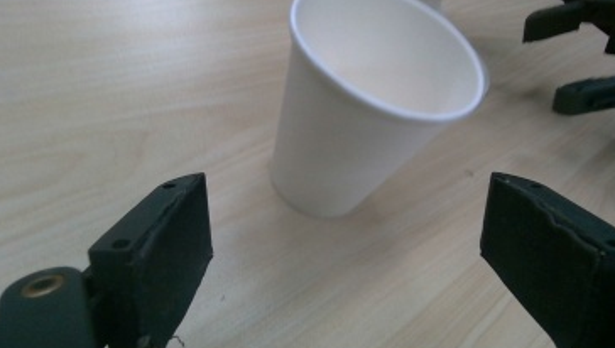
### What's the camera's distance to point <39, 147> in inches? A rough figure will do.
7

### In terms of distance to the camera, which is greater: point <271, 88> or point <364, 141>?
point <271, 88>

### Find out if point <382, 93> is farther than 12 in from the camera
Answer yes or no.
no

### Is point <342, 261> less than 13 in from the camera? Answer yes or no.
yes

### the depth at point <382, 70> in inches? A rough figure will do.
7

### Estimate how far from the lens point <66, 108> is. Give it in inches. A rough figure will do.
7

